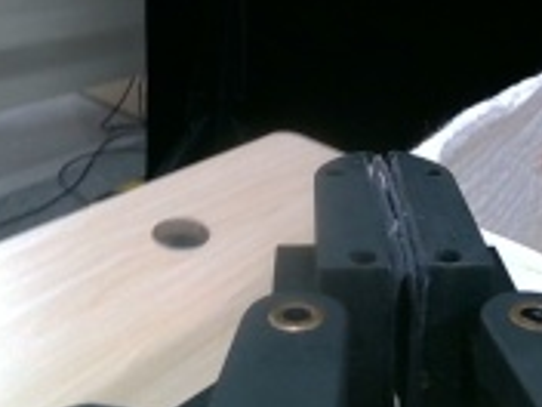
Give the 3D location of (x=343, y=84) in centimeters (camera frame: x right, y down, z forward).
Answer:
(15.2, -24.6, 136.8)

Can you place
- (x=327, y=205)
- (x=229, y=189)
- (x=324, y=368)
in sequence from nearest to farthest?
1. (x=324, y=368)
2. (x=327, y=205)
3. (x=229, y=189)

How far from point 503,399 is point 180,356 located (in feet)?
1.37

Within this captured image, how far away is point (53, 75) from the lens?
1854 millimetres

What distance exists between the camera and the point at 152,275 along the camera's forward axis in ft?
1.76

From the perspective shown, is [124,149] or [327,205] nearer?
[327,205]

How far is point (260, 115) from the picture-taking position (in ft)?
5.05

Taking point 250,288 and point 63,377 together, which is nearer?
point 63,377

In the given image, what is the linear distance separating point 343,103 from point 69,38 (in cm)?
88.0

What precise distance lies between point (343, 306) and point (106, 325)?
0.43m

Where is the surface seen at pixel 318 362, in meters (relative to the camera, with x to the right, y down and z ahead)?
(0.005, 0.015, 0.065)

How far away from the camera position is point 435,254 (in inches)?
3.08

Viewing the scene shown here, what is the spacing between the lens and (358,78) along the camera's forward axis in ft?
4.41

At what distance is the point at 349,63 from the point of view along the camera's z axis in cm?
134.4

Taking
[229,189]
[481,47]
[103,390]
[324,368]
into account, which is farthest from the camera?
[481,47]

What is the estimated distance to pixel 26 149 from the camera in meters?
2.08

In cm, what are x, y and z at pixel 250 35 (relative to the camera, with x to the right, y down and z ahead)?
(-4.2, -37.2, 147.0)

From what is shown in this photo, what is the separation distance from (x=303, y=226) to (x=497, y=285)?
0.55 m

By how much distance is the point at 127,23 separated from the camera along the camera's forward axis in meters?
2.00

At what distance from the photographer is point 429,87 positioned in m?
1.25

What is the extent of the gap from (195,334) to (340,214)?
41.1cm
